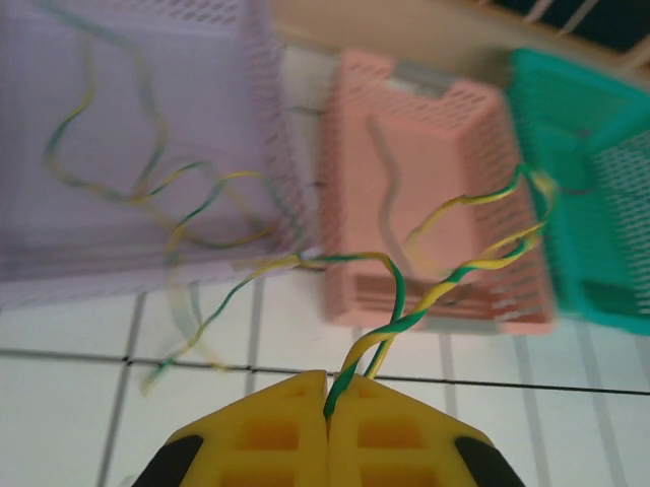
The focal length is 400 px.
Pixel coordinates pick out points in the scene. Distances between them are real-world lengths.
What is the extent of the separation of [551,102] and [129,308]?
23.08 inches

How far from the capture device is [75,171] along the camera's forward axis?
360mm

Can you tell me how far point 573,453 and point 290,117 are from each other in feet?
1.475

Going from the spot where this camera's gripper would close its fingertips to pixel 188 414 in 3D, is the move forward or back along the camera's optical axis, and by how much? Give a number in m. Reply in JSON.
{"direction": "forward", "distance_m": 0.225}

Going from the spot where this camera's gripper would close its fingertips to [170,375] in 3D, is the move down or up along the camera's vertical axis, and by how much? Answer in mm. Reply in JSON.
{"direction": "down", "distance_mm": 72}

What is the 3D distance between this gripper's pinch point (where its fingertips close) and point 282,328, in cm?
28.2

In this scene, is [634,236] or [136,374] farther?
[634,236]

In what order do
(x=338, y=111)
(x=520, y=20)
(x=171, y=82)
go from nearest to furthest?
(x=338, y=111) → (x=171, y=82) → (x=520, y=20)

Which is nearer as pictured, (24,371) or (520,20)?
(24,371)

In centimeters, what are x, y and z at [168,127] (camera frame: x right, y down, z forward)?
(-15.8, -12.1, 40.8)

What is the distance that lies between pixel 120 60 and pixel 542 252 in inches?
18.79

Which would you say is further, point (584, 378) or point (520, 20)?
point (520, 20)

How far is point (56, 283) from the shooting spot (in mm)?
253

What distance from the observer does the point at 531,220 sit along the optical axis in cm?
41.1

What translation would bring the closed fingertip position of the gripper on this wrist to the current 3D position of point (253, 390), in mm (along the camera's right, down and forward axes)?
(-61, 89, 248)

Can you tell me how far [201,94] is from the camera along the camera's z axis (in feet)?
1.428

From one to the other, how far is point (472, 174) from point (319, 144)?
0.647 ft

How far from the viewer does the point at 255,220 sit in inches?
15.74

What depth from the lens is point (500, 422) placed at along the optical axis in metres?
0.404

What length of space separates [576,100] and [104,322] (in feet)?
2.087

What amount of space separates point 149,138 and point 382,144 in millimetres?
264

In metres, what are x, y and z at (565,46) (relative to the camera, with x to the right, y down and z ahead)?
(0.333, -0.275, 0.547)

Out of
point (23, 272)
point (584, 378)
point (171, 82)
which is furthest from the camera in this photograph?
point (584, 378)

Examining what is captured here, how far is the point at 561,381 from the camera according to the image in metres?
0.449

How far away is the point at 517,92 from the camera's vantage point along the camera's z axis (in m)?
0.479

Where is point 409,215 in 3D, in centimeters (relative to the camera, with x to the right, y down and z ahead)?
(10.0, -3.5, 46.5)

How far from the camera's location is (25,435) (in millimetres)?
281
